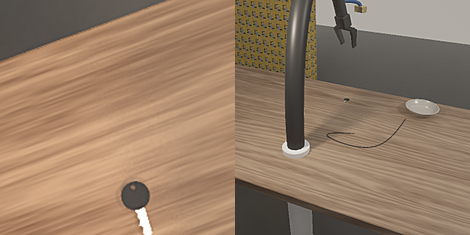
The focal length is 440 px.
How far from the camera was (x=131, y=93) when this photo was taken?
0.387 metres

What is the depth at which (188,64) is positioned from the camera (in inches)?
15.15

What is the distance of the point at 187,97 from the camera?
383 mm

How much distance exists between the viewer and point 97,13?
1.076m

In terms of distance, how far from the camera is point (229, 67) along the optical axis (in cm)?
38.1

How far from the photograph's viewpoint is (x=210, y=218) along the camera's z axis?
373 mm

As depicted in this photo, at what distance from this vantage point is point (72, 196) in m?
0.385

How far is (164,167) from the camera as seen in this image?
0.380m
